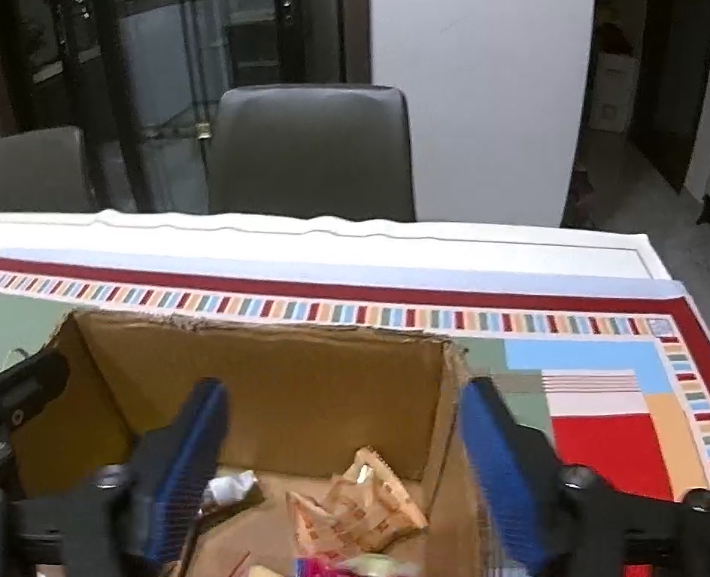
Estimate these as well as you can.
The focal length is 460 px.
| the point at 255,200 distance from viewpoint (inches) | 33 |
| the point at 672,384 distance from viewpoint (inches) | 15 |
| the point at 68,186 distance from viewpoint (inches) | 29 |
| the point at 658,187 distance from viewpoint (inches) | 90 |
